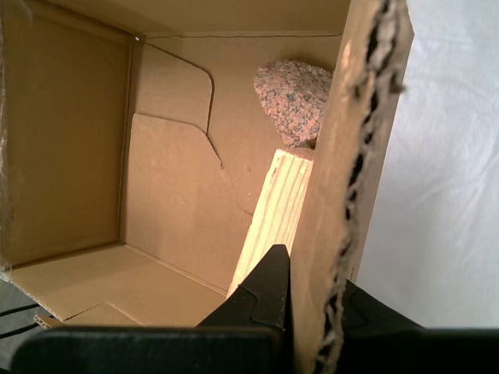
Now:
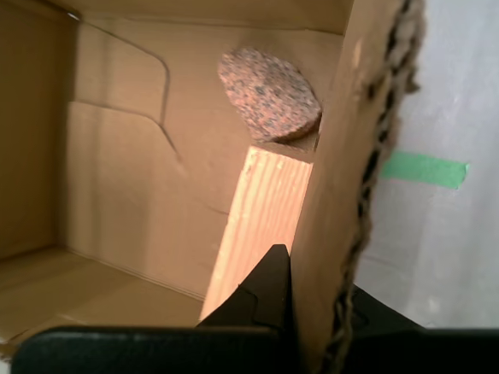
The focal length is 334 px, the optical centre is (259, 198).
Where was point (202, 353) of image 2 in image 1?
on the gripper
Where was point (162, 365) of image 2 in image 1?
on the gripper
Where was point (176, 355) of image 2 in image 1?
on the gripper
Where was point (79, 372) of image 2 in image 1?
on the gripper
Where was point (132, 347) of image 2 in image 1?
on the gripper
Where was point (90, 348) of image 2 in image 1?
on the gripper
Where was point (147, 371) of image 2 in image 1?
on the gripper
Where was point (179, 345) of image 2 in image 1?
on the gripper
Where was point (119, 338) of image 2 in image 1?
on the gripper
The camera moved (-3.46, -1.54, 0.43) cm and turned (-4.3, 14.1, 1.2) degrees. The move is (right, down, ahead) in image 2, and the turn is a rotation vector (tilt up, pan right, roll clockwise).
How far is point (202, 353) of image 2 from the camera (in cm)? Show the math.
Same point in image 1: it moves with the camera, so can't triangulate
Depth: about 3.5 cm
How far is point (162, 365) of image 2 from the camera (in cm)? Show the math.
Same point in image 1: it moves with the camera, so can't triangulate
Depth: about 3.5 cm
